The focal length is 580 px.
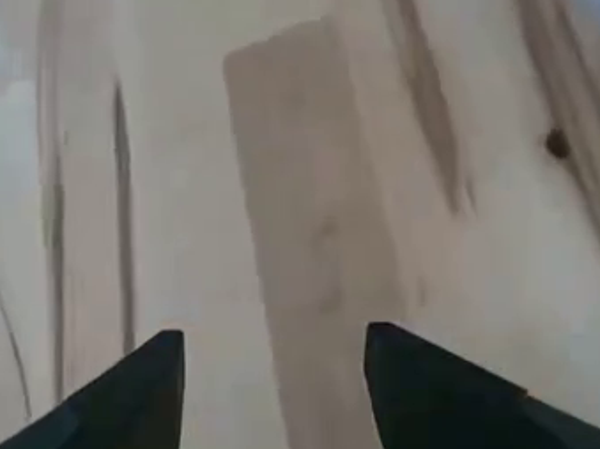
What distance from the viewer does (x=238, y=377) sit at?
0.17 meters

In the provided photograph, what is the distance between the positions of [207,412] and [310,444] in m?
0.03

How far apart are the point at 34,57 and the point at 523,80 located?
0.19 meters

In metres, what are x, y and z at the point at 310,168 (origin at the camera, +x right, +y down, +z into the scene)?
(0.003, -0.017, 0.183)

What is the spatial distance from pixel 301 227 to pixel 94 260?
3.01 inches

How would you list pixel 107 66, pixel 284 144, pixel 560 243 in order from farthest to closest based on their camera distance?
pixel 107 66 → pixel 284 144 → pixel 560 243

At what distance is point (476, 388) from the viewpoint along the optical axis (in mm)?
79

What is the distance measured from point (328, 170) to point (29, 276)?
11.8 centimetres

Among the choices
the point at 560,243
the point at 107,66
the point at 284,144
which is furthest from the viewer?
the point at 107,66

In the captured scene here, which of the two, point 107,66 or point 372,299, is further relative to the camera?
point 107,66

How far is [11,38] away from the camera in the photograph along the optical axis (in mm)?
248

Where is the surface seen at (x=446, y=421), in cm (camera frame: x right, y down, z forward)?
(1.9, 2.6, 7.7)

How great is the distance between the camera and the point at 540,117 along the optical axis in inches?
6.59

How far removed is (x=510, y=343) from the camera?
153 millimetres

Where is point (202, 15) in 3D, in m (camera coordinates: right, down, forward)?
(-0.036, -0.077, 0.212)

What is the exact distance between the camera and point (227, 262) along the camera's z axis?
7.17 inches

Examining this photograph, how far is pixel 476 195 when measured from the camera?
6.54 inches

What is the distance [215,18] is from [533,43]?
0.347ft

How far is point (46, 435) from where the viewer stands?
2.35 inches

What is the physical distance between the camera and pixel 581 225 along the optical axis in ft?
0.51

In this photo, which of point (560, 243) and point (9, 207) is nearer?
point (560, 243)

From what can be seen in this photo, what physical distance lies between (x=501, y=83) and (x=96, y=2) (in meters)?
0.16
